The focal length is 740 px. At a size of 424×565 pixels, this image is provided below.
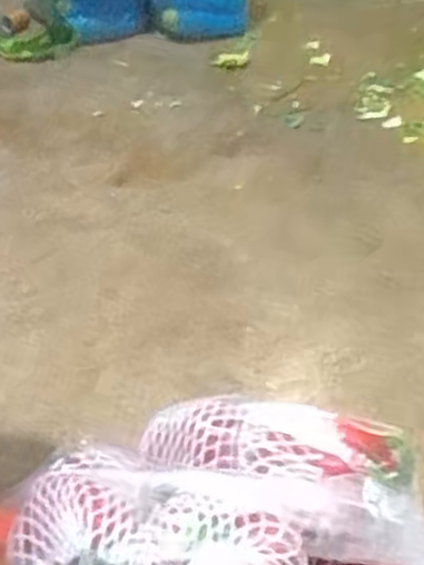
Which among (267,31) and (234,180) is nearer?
(234,180)

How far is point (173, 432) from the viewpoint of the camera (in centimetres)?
61.0

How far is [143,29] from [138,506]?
1257 mm

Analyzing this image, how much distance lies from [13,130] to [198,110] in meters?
0.348

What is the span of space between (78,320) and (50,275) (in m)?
0.095

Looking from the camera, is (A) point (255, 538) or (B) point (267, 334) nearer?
(A) point (255, 538)

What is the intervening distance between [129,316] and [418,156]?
608 mm

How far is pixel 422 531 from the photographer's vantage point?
524mm

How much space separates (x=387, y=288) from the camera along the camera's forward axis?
977 millimetres

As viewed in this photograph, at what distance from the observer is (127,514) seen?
0.519 meters

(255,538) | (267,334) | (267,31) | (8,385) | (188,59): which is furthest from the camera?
(267,31)

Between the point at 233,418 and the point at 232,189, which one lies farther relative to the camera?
the point at 232,189

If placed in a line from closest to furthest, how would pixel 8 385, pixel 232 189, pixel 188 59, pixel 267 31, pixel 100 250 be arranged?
pixel 8 385 → pixel 100 250 → pixel 232 189 → pixel 188 59 → pixel 267 31

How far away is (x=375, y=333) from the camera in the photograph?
918 millimetres

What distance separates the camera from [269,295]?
96.5 cm

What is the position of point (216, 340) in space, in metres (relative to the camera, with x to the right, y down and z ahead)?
(0.003, 0.066, 0.898)

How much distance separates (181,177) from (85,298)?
0.326 meters

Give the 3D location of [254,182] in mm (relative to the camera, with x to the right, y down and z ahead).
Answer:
(65, -155, 1151)

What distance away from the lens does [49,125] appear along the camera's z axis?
1.254 metres

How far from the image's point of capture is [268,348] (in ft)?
2.942

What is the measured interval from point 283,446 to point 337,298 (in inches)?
16.10

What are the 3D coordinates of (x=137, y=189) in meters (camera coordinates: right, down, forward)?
(-0.114, -0.142, 1.125)

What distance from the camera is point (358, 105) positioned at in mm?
1393
